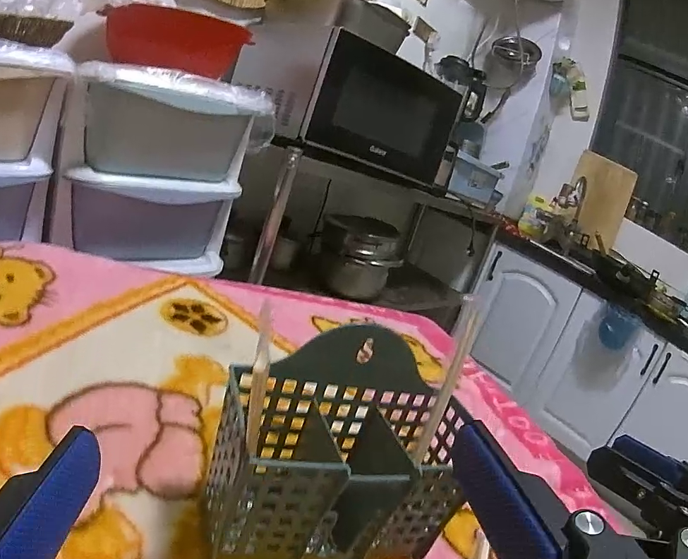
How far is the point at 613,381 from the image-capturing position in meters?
1.435

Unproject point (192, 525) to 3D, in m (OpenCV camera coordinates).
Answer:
(-0.102, 0.173, 0.257)

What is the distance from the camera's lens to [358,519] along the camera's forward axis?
256 mm

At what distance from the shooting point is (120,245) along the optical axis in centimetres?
69.5

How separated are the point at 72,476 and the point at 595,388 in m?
1.806

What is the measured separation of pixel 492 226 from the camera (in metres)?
1.716

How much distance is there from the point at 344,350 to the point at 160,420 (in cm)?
18.6

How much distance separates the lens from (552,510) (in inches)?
3.08

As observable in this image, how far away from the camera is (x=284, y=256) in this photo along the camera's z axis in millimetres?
1219

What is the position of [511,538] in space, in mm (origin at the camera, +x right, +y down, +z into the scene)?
(41, 57, 81)

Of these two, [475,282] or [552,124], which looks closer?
[475,282]

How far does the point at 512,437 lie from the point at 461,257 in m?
1.370

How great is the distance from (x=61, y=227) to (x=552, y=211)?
6.829 feet

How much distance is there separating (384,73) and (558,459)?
0.801m

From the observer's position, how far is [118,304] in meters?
0.493

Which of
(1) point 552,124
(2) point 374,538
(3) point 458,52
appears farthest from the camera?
(1) point 552,124

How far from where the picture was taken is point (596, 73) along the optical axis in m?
1.875

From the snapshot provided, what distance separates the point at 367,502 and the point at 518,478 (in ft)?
0.605

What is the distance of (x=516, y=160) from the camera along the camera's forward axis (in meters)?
1.956

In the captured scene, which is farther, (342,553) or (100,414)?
(100,414)

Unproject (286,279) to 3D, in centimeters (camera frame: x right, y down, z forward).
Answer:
(-15.8, -0.1, 118.7)

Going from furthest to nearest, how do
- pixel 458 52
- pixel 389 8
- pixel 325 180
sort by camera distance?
pixel 458 52 → pixel 325 180 → pixel 389 8

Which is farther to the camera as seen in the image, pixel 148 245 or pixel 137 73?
pixel 148 245
